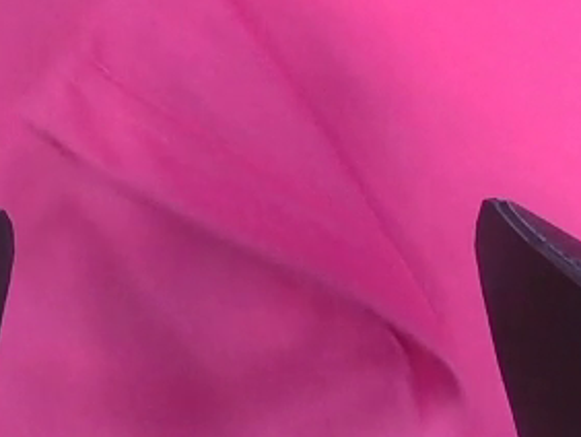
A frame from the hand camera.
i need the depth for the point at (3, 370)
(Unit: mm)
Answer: 201
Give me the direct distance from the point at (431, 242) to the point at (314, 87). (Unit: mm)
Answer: 47
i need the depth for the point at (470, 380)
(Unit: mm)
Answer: 207
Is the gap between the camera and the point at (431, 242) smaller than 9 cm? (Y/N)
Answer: N
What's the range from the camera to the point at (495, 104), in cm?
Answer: 19.6
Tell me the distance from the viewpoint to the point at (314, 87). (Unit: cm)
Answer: 19.4
